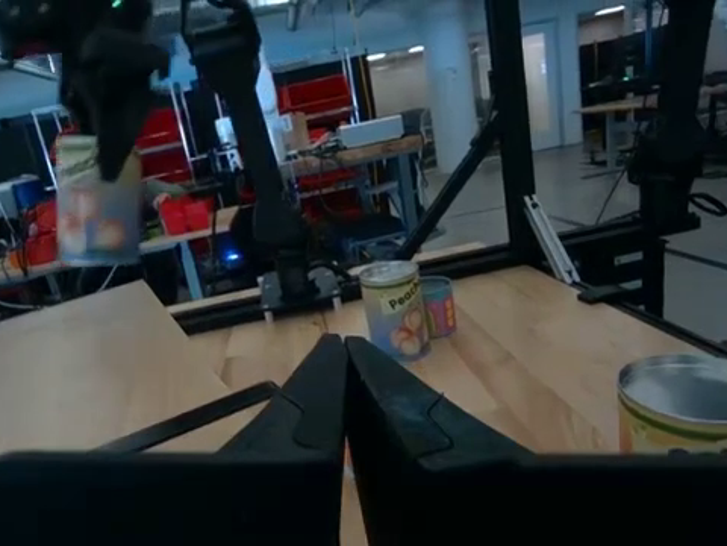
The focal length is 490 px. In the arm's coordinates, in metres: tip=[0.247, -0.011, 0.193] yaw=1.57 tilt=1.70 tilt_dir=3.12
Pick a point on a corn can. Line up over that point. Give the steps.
Corn can: pixel (706, 401)
Spot straight below the gripper: below the picture
Offset right in the picture ≈ 0.180 m
Offset up in the picture ≈ 0.132 m
Picture right, in the arm's axes = (cos(yaw), sin(yaw)) = (cos(1.57), sin(1.57)) = (0.001, 1.000)
Picture up, in the arm's axes = (-sin(yaw), cos(yaw)) = (-1.000, 0.001)
Move = offset right × picture right + offset up × picture up = 0.180 × (0.001, 1.000) + 0.132 × (-1.000, 0.001) = (-0.132, 0.180) m
New position = tip + move = (0.247, -0.011) + (-0.132, 0.180) = (0.115, 0.169) m
Length of the move = √((-0.132)² + 0.180²) = 0.223 m
Lined up already (within 0.02 m)? 0.223 ≥ 0.02, so no
